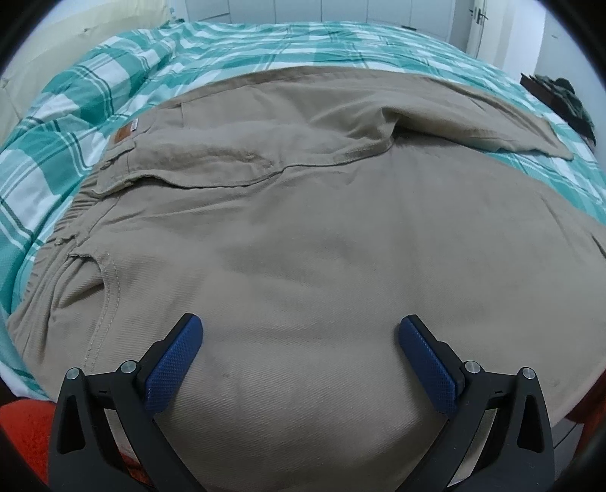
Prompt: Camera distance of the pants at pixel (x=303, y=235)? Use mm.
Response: The pants at pixel (x=303, y=235) sits about 125 millimetres away.

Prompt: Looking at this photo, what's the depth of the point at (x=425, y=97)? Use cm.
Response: Approximately 24.0 centimetres.

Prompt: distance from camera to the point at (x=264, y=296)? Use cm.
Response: Close to 10.9 centimetres.

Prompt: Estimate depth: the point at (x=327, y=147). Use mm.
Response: Close to 175 millimetres.

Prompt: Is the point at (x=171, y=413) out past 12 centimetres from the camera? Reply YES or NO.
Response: NO

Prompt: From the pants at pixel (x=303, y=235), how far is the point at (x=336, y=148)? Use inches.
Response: Somewhere around 3.7 inches.

